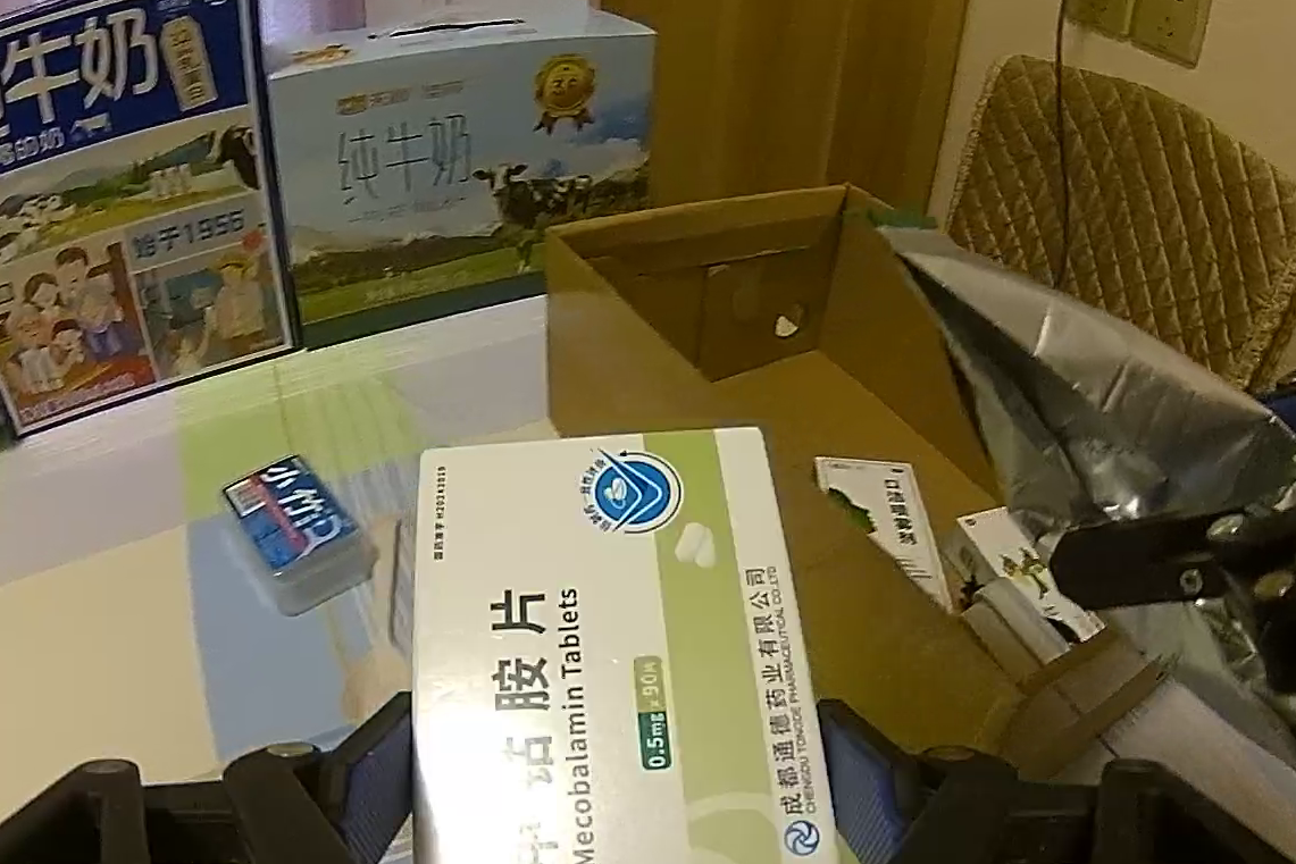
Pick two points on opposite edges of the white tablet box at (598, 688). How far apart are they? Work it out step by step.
Actual size ≈ 6.8 cm
Opposite edges: (413, 691), (811, 686)
Apparent size = √((811 − 413)² + (691 − 686)²) = 398 px
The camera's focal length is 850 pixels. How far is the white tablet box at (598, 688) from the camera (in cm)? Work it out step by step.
Depth = focal length × actual size ÷ apparent size = 850 × 6.8 ÷ 398 = 14.5 cm
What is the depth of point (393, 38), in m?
0.497
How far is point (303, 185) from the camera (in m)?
0.488
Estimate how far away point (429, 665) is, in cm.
14.1
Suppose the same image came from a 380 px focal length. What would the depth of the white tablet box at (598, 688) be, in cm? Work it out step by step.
Depth = focal length × actual size ÷ apparent size = 380 × 6.8 ÷ 398 = 6.5 cm
